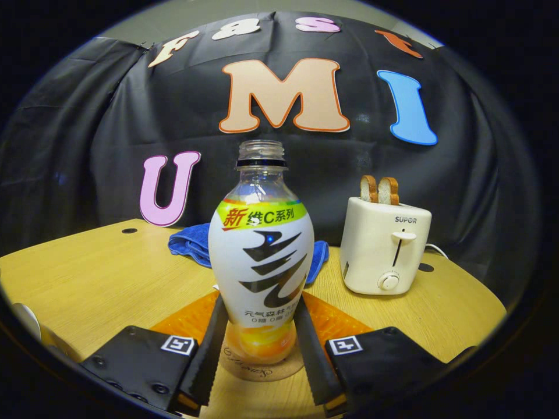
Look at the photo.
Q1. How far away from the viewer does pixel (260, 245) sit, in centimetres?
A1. 7.4 cm

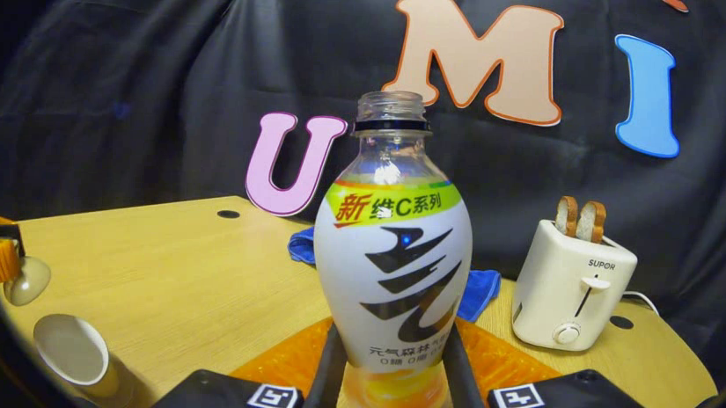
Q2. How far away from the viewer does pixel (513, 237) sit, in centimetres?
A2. 41.6 cm

